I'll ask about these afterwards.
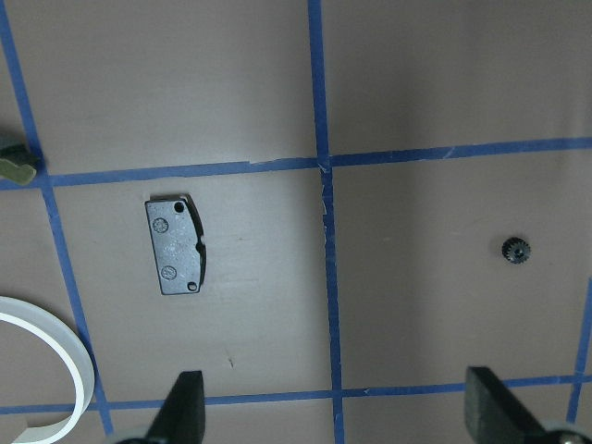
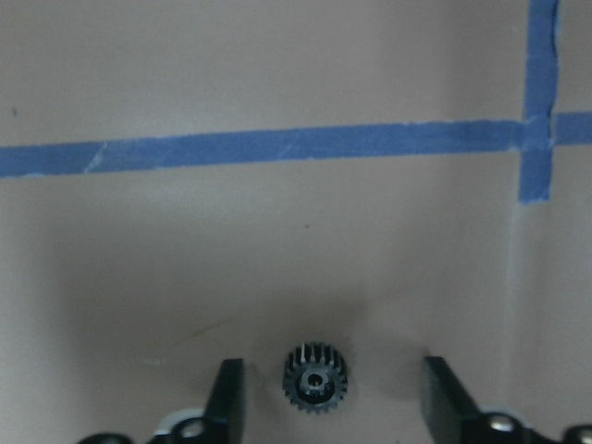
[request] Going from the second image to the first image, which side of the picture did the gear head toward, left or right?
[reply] right
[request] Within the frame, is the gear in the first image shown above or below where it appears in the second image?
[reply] above
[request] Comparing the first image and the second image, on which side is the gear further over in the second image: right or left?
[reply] left
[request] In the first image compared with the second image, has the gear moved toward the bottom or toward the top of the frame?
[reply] toward the top
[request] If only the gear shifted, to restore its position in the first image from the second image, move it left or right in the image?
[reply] right
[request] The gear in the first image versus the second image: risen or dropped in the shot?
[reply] risen
